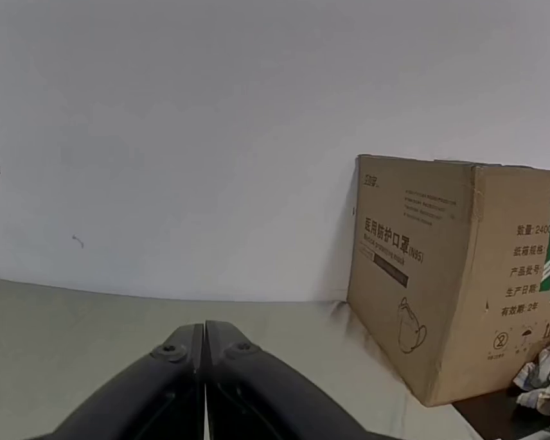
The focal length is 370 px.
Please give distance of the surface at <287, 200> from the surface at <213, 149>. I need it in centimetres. roughly 29.1 centimetres
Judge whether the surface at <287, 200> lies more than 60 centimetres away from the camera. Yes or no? yes
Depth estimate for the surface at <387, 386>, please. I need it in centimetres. About 77.1 centimetres from the camera.
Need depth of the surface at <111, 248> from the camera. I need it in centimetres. Depth: 113.5 centimetres.
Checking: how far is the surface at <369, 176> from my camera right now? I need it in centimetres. 111.7 centimetres.
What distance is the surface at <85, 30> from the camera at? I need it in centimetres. Close to 97.9 centimetres.
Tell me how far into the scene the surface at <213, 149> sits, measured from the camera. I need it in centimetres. Estimated at 112.4 centimetres.
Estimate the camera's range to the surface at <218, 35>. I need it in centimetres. The surface at <218, 35> sits about 105.3 centimetres away.
